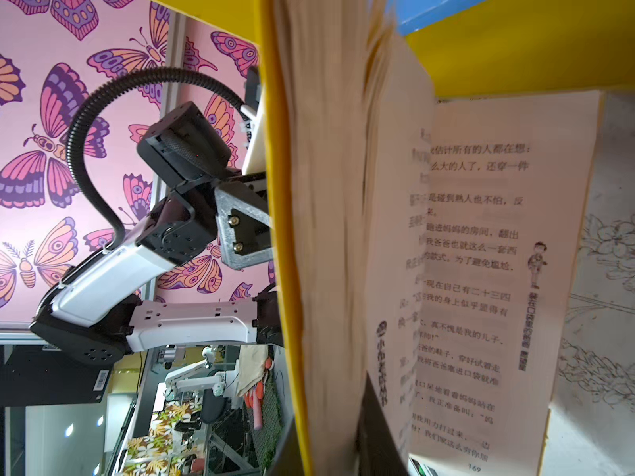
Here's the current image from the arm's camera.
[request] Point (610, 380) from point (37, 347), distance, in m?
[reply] 1.134 meters
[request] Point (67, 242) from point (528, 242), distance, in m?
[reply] 0.902 meters
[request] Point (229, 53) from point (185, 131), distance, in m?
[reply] 0.513 meters
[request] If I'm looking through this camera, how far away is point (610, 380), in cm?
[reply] 16.1 centimeters
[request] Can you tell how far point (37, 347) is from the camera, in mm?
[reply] 777 millimeters
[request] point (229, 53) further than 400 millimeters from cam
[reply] Yes
